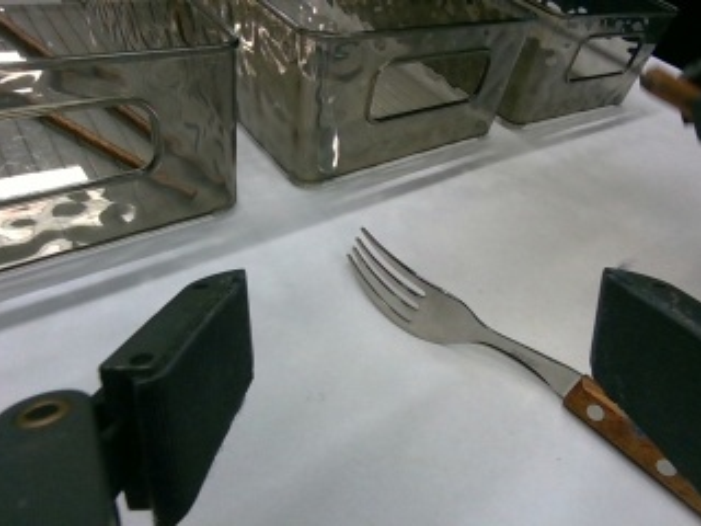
<question>Could you work out the distance between the spot at pixel 281,364 and the fork at 447,318? In centimetres, please.</question>
<answer>It comes to 7.0 cm.</answer>
<question>Need depth of the spot at pixel 355,463 from the camera. In centimetres, please.</question>
<answer>The depth is 14.7 cm.</answer>
<question>please estimate depth for the spot at pixel 281,364
In centimetres, please.</question>
<answer>16.9 cm, roughly.</answer>
<question>Length of the straight line joining the spot at pixel 193,156 and the spot at pixel 353,334? In centimetres, please.</question>
<answer>Roughly 9.3 cm.</answer>
<question>Please report the distance between the lens and the fork at 447,318. In centimetres, please.</question>
<answer>Roughly 19.3 cm from the viewpoint.</answer>
